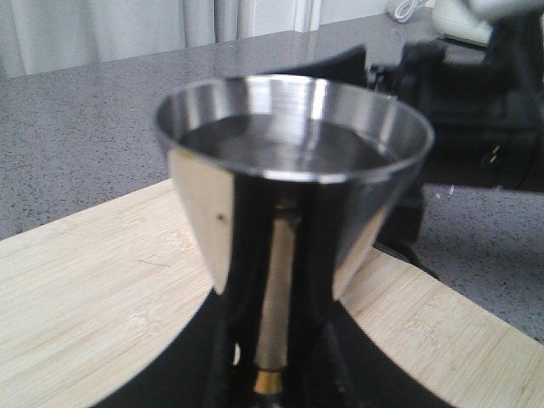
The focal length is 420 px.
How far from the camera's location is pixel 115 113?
45.9cm

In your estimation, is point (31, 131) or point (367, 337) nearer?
point (367, 337)

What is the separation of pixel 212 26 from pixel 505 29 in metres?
0.590

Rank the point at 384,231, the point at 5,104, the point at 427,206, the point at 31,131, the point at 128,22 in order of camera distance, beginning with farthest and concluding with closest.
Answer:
the point at 128,22 → the point at 5,104 → the point at 31,131 → the point at 427,206 → the point at 384,231

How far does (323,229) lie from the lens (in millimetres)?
64

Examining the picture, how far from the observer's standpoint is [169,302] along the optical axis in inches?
9.07

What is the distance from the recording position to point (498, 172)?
20.4 centimetres

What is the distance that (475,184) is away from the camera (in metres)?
0.212

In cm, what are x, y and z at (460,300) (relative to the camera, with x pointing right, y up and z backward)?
(11.0, -6.7, -24.8)

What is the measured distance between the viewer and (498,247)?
12.69 inches

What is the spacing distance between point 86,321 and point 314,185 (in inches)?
7.91

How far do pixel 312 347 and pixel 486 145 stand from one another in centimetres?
15.7

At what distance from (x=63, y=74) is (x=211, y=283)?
0.424m

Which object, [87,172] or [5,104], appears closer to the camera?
[87,172]

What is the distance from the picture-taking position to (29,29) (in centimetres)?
50.9

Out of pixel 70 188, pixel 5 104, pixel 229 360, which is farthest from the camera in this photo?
pixel 5 104

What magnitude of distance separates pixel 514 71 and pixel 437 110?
4.0 centimetres

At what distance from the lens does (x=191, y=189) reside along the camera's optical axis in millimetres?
66

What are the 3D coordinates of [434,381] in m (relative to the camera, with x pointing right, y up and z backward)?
(0.078, -0.093, -0.203)

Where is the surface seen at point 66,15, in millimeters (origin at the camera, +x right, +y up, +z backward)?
(-263, 218, -540)

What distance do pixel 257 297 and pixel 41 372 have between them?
0.169 metres

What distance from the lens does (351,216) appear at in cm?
6.3

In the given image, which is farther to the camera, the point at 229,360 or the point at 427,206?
the point at 427,206
